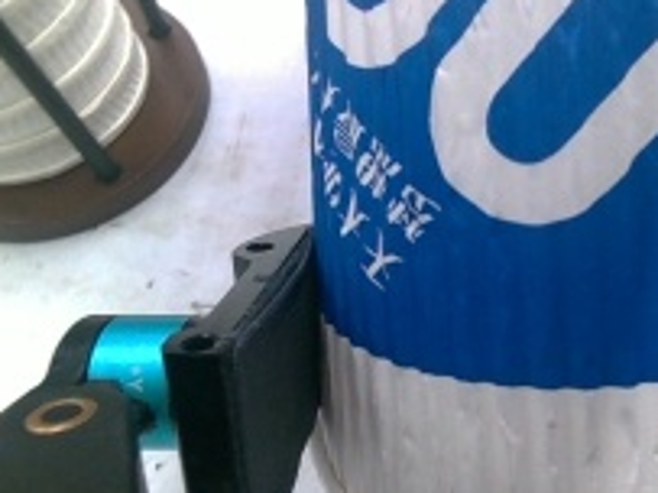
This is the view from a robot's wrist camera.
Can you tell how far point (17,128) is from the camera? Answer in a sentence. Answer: Its depth is about 9.1 inches.
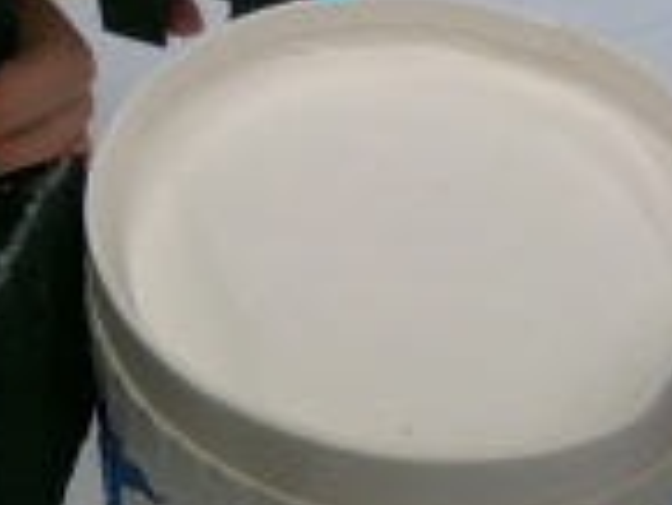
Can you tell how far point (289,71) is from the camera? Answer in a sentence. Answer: Its depth is about 4.1 inches.
